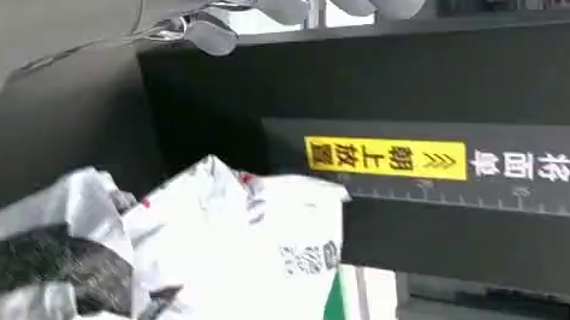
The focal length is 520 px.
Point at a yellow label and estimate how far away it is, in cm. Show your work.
Pixel: (432, 160)
Opposite edges: (307, 154), (466, 161)
Apparent span = sqrt((466 - 307)^2 + (161 - 154)^2) = 159 px
True span: about 8.6 cm
Depth = focal length * true span / apparent span = 520 * 8.6 / 159 = 28.1 cm
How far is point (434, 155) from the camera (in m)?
0.262
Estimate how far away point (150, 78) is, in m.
0.335
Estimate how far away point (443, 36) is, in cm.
24.0
